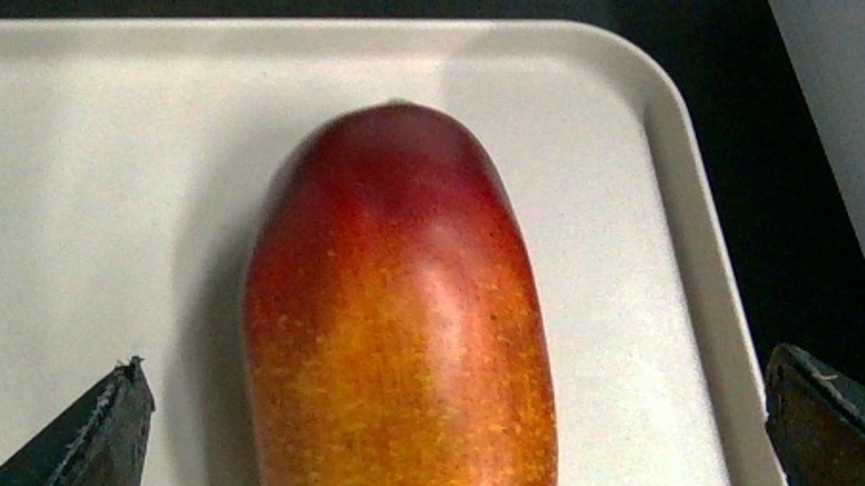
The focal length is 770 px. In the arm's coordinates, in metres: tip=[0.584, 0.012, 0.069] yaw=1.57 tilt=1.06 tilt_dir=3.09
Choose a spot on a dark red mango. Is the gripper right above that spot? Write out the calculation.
Dark red mango: at (401, 376)
Where the gripper would land: (429, 428)
Offset right in the picture ≈ -0.005 m
Offset up in the picture ≈ 0.009 m
Picture right, in the arm's axes = (cos(yaw), sin(yaw)) = (cos(1.57), sin(1.57)) = (0.001, 1.000)
Picture up, in the arm's axes = (-sin(yaw), cos(yaw)) = (-1.000, 0.001)
Move = offset right * picture right + offset up * picture up = -0.005 * (0.001, 1.000) + 0.009 * (-1.000, 0.001) = (-0.009, -0.005) m
New position = tip + move = (0.584, 0.012) + (-0.009, -0.005) = (0.575, 0.007) m
Distance to move = sqrt((-0.009)^2 + (-0.005)^2) = 0.010 m
Lined up (within 0.02 m)? 0.010 < 0.02, so yes
